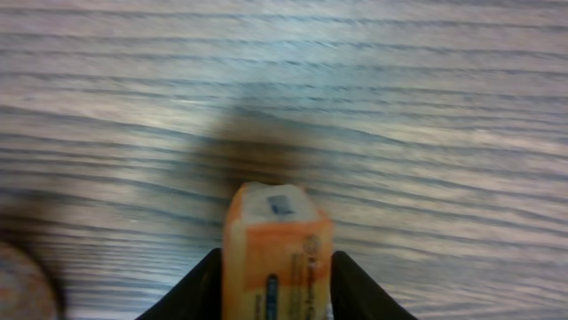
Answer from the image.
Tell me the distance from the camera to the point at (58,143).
about 4.3 inches
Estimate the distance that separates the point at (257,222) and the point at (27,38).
about 4.4 inches
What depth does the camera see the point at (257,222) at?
about 2.9 inches
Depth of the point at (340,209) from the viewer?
about 4.5 inches
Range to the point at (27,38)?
about 4.1 inches
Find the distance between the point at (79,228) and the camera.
about 4.4 inches
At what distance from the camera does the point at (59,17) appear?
about 4.1 inches
